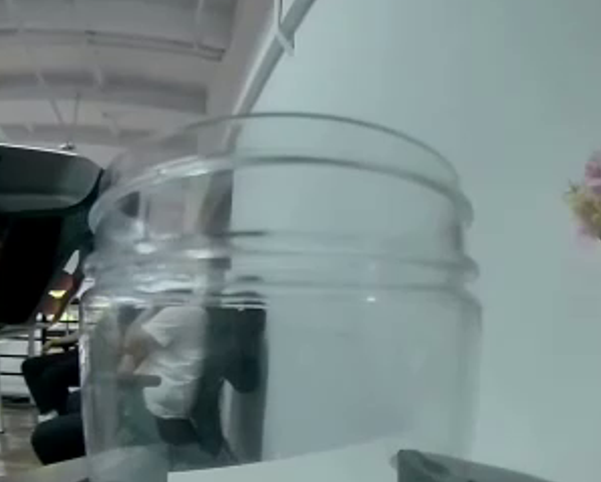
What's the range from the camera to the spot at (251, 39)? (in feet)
6.2 ft or so.

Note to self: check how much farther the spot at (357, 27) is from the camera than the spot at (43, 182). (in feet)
Looks like 2.1 ft.

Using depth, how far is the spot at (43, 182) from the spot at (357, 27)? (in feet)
2.9 ft or so.

